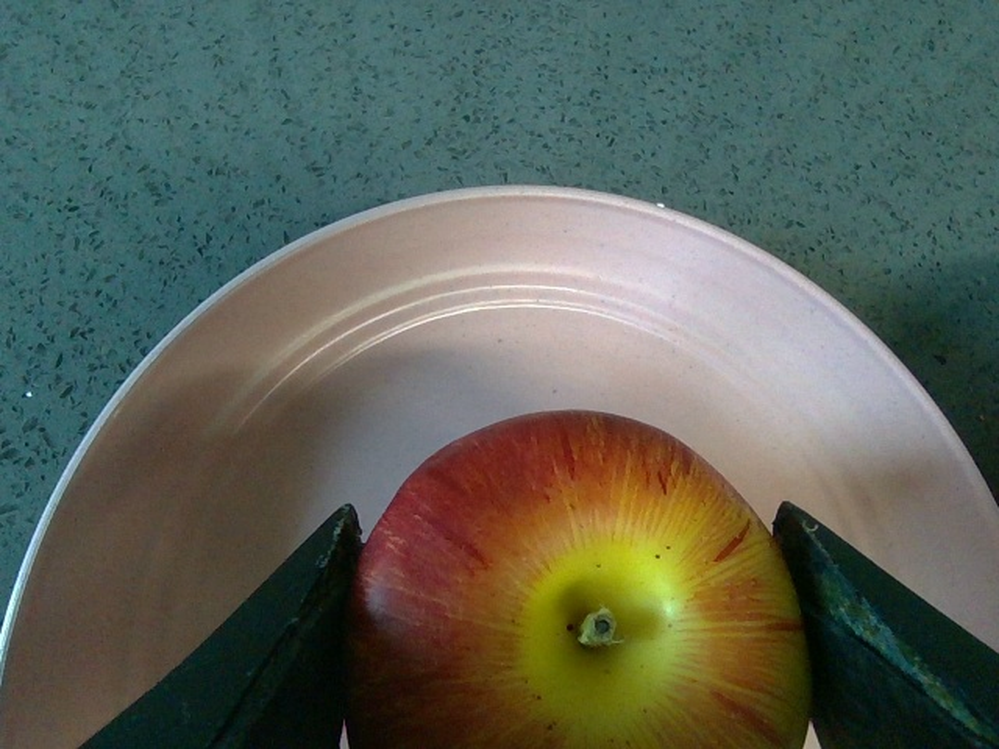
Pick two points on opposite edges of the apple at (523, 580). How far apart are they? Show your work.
True span ≈ 5.9 cm
Edge pixels: (355, 580), (790, 580)
Apparent span = 790 − 355 = 435 px
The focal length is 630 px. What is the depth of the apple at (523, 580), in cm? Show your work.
Distance from the camera = focal length × true span / apparent span = 630 × 5.9 / 435 = 8.5 cm
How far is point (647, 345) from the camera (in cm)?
16.1
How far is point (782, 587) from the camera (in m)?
0.082
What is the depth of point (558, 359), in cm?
16.0
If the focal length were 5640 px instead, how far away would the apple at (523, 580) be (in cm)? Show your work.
Distance from the camera = focal length × true span / apparent span = 5640 × 5.9 / 435 = 76.5 cm
